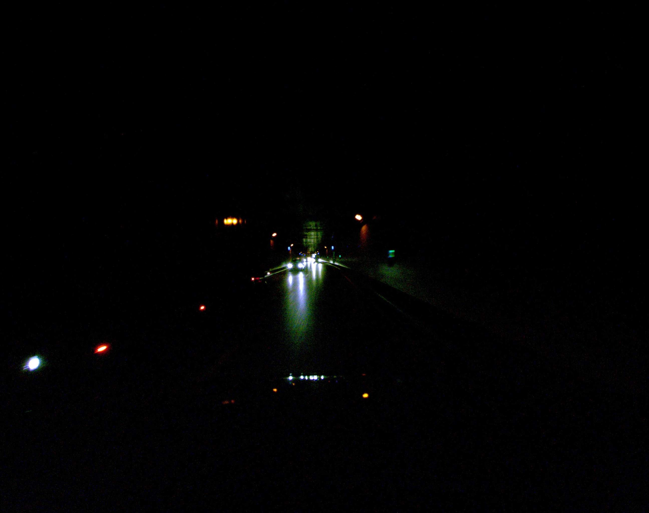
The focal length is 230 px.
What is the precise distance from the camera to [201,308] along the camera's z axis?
4031 mm

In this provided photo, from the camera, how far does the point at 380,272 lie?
11573mm

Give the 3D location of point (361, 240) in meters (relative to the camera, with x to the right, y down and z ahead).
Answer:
(2.74, -1.44, 17.57)

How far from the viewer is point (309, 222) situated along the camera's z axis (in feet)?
63.1

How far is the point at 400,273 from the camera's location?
8.47m

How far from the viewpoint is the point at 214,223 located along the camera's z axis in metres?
4.48

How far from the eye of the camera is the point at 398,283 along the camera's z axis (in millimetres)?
8668

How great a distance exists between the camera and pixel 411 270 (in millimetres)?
7305

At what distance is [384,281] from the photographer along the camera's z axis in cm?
1072

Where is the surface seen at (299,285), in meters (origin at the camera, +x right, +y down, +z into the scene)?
(-1.55, 1.57, 13.62)

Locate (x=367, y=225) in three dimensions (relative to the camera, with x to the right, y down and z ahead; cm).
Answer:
(272, -215, 1466)

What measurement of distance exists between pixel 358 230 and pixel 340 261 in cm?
1668

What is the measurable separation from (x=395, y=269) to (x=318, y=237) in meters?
27.1

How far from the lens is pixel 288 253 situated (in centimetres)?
4277
